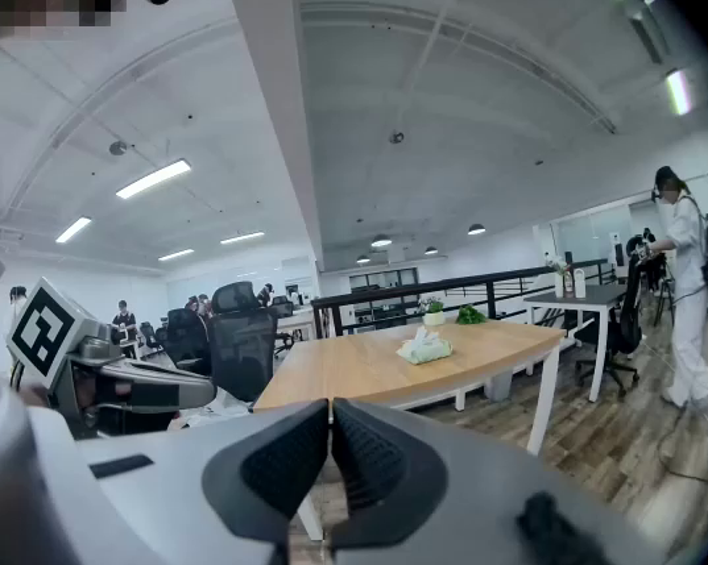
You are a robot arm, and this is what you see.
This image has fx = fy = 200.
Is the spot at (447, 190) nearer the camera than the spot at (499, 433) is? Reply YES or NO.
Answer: NO
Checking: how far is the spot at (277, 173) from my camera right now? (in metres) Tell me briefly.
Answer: Approximately 3.71 metres.
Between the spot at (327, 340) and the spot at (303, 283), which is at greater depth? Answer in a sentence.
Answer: The more distant is the spot at (303, 283).
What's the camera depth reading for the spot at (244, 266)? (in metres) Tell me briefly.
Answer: Close to 5.18 metres.
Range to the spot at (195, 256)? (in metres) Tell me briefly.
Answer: Close to 4.78 metres.
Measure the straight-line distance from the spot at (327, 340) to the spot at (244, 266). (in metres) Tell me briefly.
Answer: Estimated: 5.02 metres.
